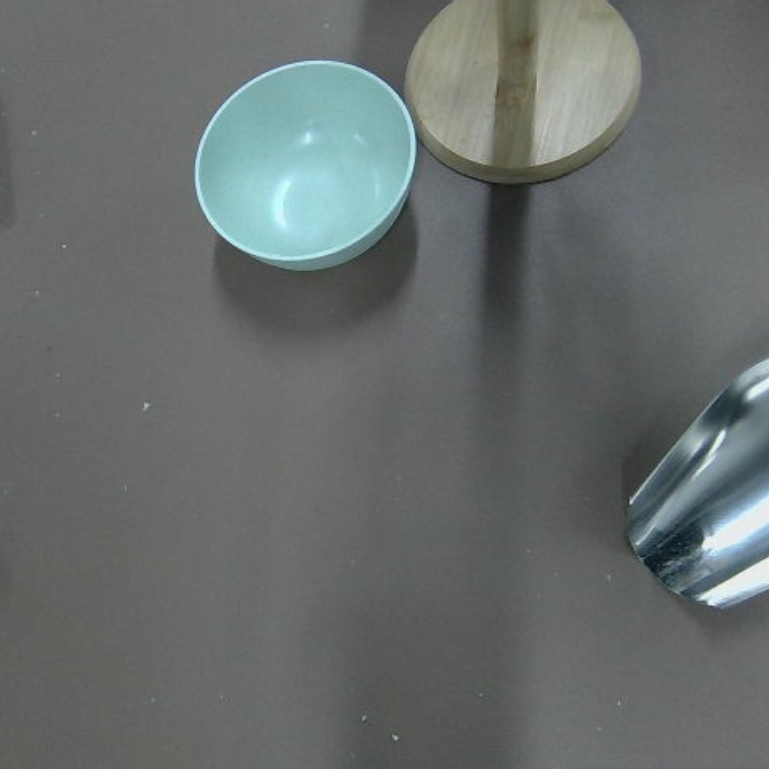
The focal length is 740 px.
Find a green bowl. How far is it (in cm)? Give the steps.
Pixel: (308, 151)
Edges: (196, 165), (414, 165)
Size in pixels = 414 − 196 = 218 px
Actual size ≈ 13.3 cm
Distance = focal length × actual size / size in pixels = 740 × 13.3 / 218 = 45.1 cm
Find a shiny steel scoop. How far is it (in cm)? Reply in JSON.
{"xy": [761, 495], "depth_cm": 37.8}
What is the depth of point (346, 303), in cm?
47.2
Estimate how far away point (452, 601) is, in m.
0.412
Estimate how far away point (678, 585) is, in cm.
38.3
